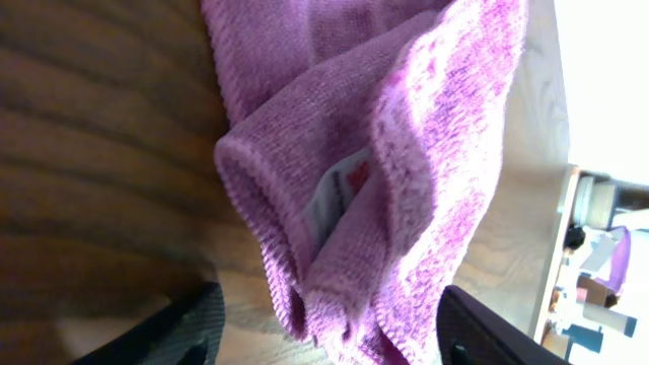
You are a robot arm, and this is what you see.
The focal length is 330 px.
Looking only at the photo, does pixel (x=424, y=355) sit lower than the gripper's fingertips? Yes
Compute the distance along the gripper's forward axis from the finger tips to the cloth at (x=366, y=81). Around 3 cm
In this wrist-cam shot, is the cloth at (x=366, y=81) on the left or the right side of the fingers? Right
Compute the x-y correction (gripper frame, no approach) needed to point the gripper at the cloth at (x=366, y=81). 1 cm to the right; 6 cm up
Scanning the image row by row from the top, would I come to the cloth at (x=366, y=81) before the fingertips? Yes
